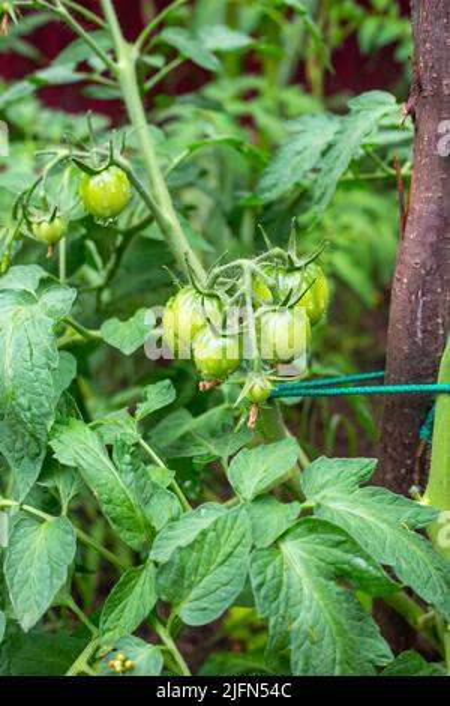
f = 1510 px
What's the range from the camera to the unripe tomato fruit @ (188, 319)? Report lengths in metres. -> Approximately 0.894 metres.
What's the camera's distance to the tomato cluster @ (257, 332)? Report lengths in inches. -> Its depth is about 35.0 inches.
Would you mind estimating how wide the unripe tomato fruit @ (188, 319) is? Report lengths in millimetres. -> 34 millimetres or so.
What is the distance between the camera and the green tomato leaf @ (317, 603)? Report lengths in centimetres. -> The green tomato leaf @ (317, 603) sits about 85.8 centimetres away.
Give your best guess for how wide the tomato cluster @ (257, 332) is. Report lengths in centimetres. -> About 9.9 centimetres across.
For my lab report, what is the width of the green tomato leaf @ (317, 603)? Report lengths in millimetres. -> It's about 69 millimetres across.
